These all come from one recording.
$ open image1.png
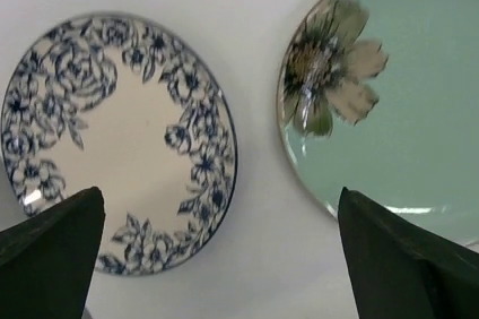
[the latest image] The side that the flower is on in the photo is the right.
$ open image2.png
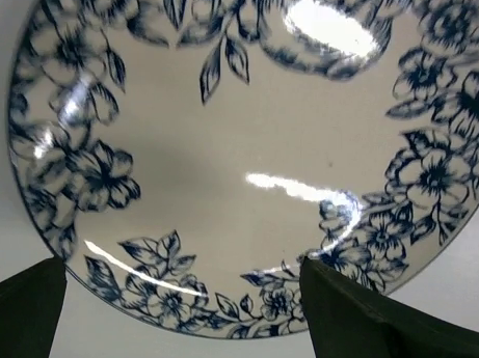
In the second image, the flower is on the right.
